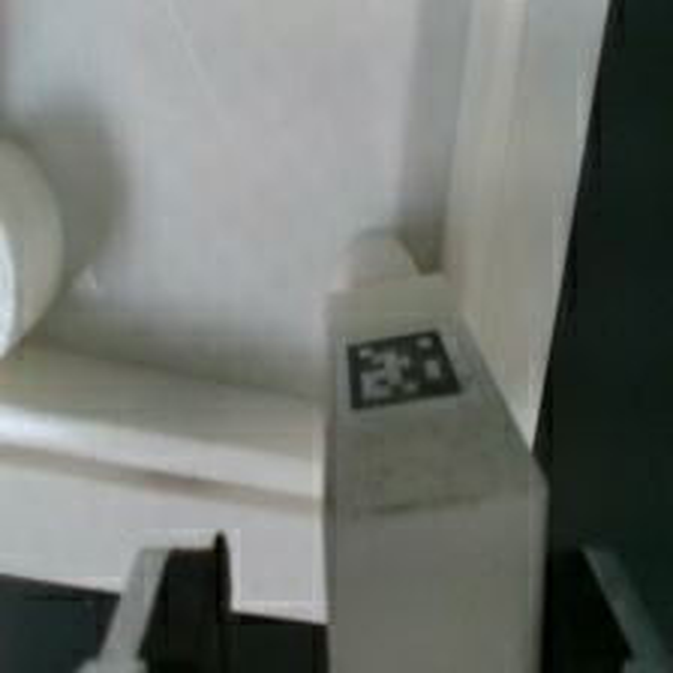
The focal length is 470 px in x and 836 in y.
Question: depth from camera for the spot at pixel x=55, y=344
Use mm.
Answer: Its depth is about 154mm.

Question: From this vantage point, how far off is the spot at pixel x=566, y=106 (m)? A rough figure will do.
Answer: That's 0.12m.

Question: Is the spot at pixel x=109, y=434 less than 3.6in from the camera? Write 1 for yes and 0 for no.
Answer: 0

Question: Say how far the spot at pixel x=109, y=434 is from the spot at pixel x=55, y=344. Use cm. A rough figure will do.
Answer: 4cm or so.

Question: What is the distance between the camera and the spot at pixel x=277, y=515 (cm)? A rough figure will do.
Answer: Approximately 14cm.

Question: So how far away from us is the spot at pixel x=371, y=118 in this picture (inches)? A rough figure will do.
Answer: Around 6in.

